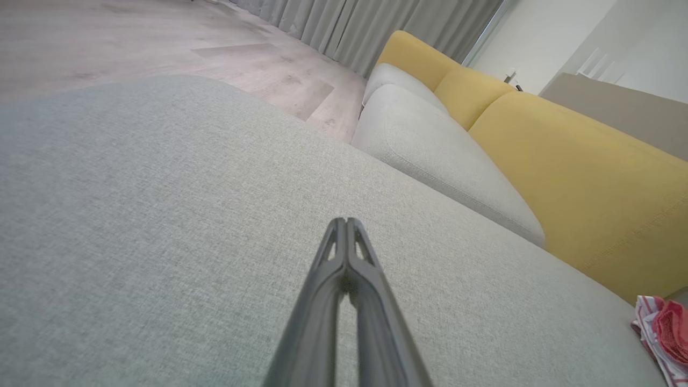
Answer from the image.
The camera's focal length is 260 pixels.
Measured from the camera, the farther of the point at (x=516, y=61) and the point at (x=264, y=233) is the point at (x=516, y=61).
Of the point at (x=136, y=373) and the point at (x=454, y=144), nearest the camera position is the point at (x=136, y=373).
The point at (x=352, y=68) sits 132.2 inches from the camera.
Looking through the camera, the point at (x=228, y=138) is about 10.4 inches away.
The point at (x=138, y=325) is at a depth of 4.7 inches.
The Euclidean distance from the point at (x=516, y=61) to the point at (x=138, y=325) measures 105.6 inches.
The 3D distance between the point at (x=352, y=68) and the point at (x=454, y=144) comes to 116.7 inches.
